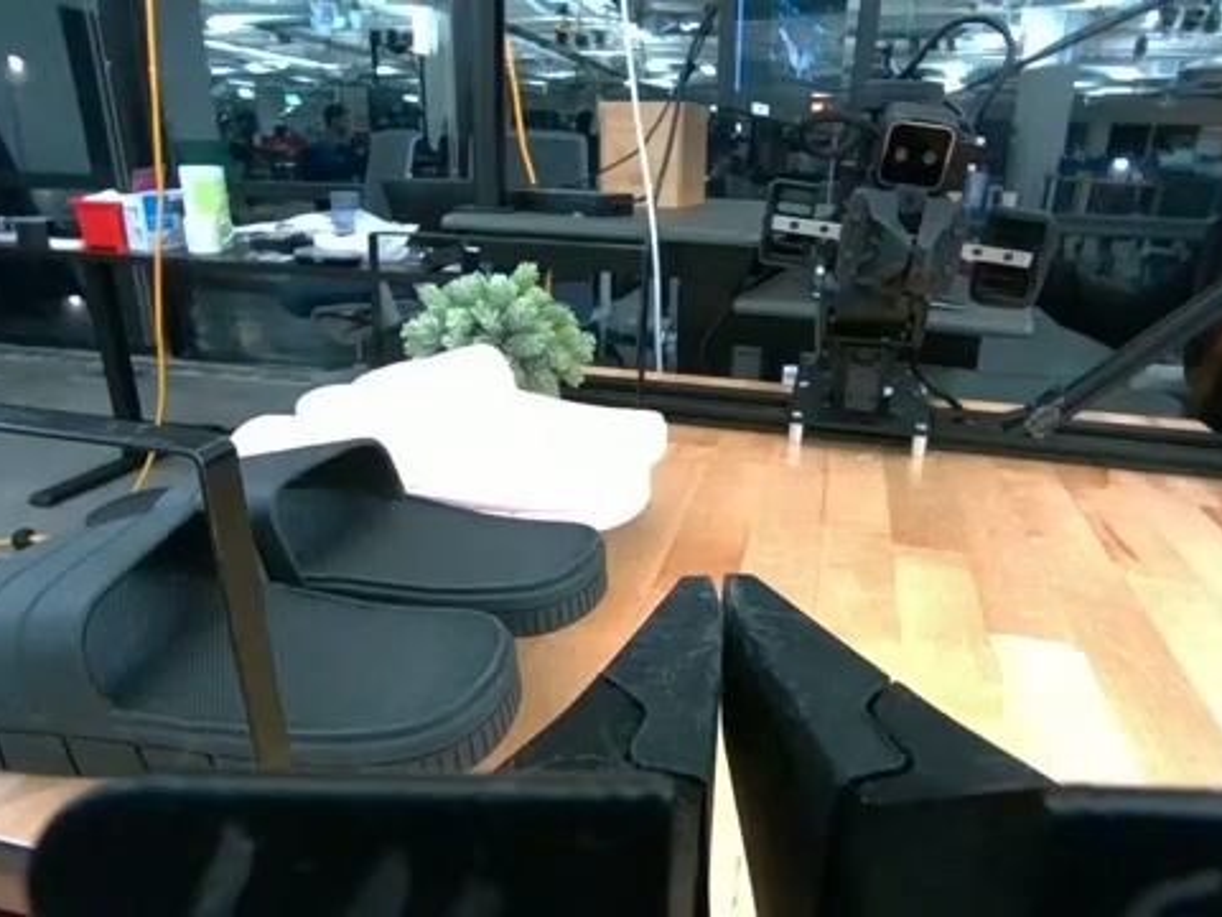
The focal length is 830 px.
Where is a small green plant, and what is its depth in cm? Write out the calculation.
Pixel: (497, 309)
Edge pixels: (419, 294), (595, 345)
Size in the image = √((595 − 419)² + (345 − 294)²) = 183 px
Actual size ≈ 14.7 cm
Distance from the camera = focal length × actual size / size in the image = 830 × 14.7 / 183 = 66.7 cm
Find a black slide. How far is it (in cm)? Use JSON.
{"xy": [52, 661], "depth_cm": 25.5}
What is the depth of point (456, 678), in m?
0.278
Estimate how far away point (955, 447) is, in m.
0.728
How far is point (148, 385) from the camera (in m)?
3.121
